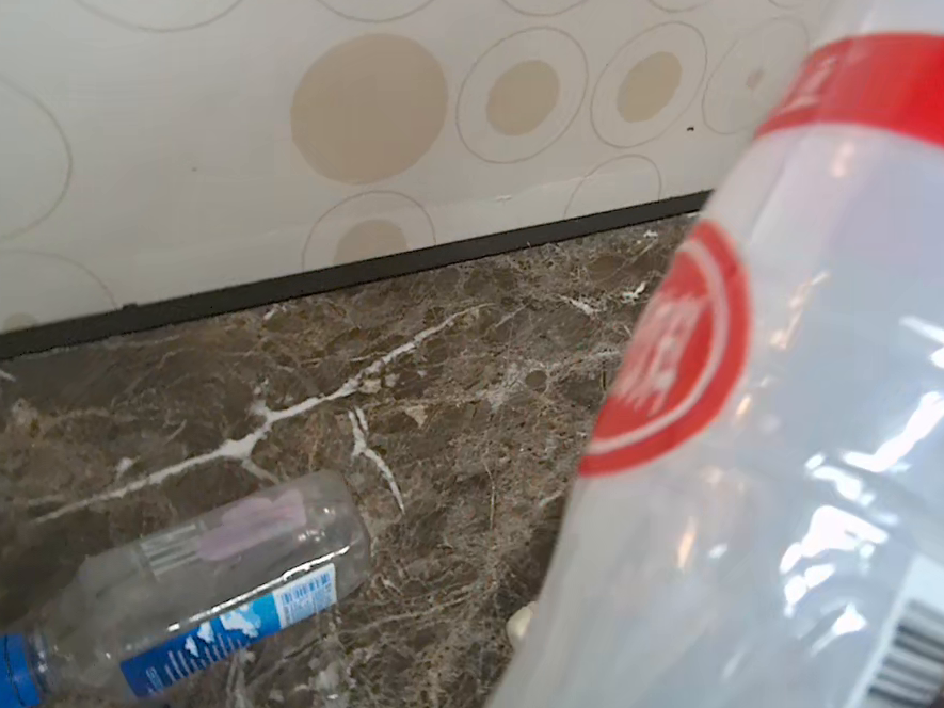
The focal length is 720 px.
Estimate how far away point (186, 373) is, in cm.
43.1
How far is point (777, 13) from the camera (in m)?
0.567
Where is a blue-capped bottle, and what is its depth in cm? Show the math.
Location: (177, 605)
Edges: (138, 540), (191, 676)
Apparent size = √((191 - 138)² + (676 - 540)²) = 146 px
Physical size ≈ 6.0 cm
Depth = focal length · physical size / apparent size = 720 · 6.0 / 146 = 29.6 cm
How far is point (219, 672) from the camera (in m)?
0.341
